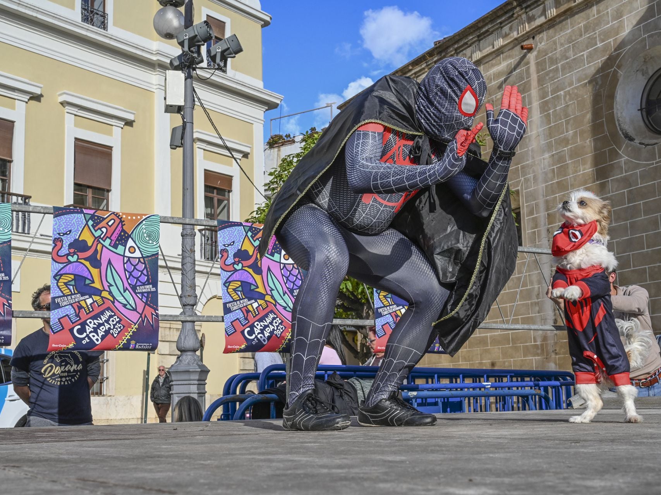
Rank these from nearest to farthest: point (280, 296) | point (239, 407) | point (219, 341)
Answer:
1. point (239, 407)
2. point (280, 296)
3. point (219, 341)

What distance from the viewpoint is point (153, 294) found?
6.16m

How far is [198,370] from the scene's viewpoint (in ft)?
23.1

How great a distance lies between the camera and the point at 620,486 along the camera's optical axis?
127 cm

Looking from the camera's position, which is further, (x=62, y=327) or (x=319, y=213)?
(x=62, y=327)

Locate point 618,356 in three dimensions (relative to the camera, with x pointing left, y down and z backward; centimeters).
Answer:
(-149, 56, -411)

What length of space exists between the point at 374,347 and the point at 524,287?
377 inches

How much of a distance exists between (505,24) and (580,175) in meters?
4.16

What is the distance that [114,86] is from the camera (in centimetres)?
2057

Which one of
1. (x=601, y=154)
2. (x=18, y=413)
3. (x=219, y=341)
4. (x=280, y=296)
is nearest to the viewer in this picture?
(x=280, y=296)

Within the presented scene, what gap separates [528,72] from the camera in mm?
16372

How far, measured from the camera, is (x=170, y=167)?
21.4 metres

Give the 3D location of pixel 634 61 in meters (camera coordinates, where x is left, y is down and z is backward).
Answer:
(-5.38, -3.30, -14.05)

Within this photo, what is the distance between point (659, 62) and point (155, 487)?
14.3 m

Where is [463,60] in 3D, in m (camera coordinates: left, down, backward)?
(-0.63, -0.89, -3.76)

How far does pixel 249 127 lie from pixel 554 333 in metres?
12.2

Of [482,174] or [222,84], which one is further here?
[222,84]

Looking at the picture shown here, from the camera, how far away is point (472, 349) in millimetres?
17738

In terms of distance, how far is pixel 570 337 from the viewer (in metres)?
4.30

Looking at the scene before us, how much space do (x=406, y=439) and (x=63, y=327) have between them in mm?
3876

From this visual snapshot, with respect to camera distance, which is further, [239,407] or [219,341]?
[219,341]

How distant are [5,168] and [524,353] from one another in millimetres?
12447

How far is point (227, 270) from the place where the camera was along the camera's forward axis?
21.5ft
